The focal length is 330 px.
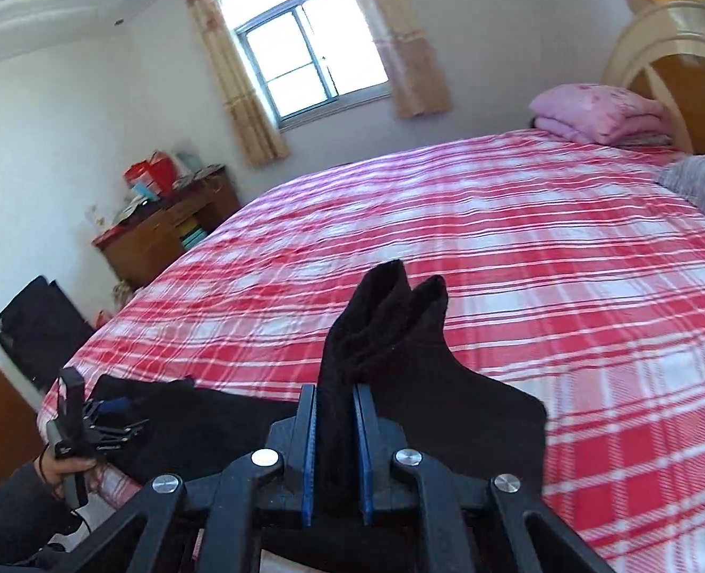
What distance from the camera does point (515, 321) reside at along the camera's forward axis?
32.7 cm

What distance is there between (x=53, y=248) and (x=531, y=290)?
2644 mm

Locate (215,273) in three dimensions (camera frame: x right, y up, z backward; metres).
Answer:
(-0.343, 0.035, -0.774)

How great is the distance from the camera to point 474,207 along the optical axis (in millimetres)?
622

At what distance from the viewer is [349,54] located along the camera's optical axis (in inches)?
77.04

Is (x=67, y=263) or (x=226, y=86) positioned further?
(x=226, y=86)

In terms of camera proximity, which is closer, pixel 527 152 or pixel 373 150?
pixel 527 152

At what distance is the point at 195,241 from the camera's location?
232.1cm

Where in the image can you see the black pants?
[381,345]

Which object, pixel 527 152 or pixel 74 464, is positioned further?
pixel 527 152

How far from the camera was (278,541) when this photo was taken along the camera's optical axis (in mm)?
201

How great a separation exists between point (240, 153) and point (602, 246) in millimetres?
2715

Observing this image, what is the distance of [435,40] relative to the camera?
5.446 feet

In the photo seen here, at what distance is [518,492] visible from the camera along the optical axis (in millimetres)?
60

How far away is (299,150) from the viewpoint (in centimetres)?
240.1

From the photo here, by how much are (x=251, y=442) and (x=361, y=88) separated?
93.87 inches

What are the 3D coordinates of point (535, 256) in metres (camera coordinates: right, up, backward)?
(0.267, 0.047, -0.423)

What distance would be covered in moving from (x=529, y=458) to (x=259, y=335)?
1.315 feet
